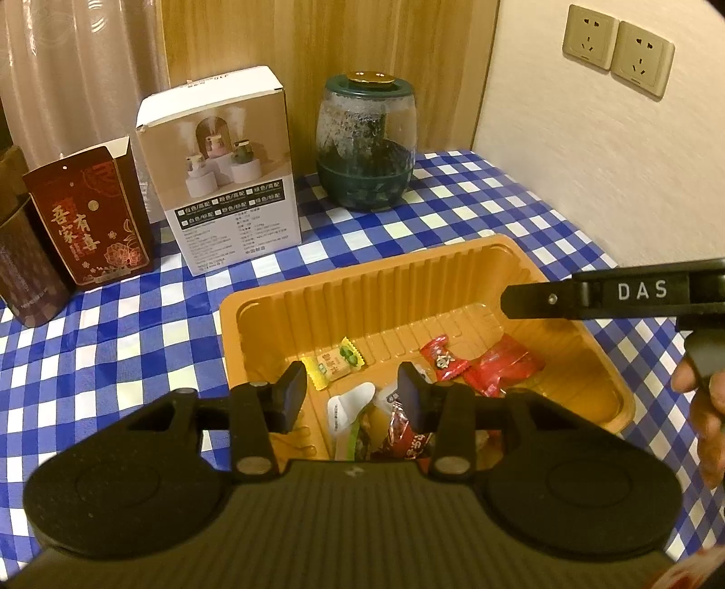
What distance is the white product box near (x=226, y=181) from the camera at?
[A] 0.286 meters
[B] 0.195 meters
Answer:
[A]
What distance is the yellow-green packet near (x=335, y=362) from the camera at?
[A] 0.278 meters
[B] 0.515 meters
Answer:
[A]
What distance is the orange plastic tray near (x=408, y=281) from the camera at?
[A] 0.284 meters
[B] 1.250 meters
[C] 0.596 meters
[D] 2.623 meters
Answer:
[A]
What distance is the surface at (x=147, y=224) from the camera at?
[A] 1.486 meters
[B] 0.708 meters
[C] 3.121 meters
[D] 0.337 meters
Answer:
[D]
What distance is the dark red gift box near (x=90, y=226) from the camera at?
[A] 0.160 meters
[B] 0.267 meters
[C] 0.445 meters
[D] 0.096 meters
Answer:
[B]
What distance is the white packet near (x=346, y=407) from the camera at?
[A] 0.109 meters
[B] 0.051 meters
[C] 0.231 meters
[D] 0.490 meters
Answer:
[C]
